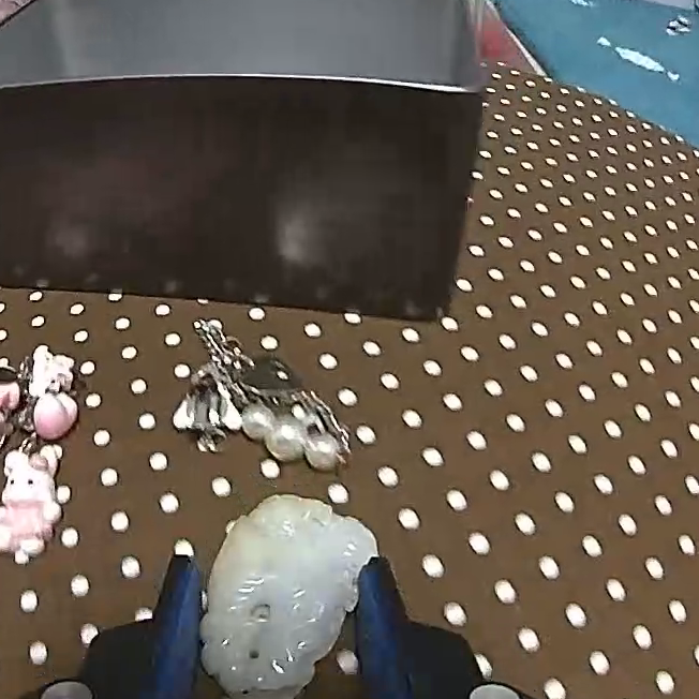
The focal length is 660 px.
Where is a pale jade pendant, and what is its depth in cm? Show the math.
Position in the image: (285, 594)
Opposite edges: (209, 570), (342, 630)
Apparent size = √((342 - 209)² + (630 - 570)²) = 146 px
Actual size ≈ 2.7 cm
Depth = focal length · actual size / apparent size = 660 · 2.7 / 146 = 12.2 cm
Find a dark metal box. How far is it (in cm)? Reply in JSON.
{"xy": [201, 165], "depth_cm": 14.7}
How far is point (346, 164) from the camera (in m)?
0.14
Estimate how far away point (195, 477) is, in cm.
14.8
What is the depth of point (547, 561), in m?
0.13
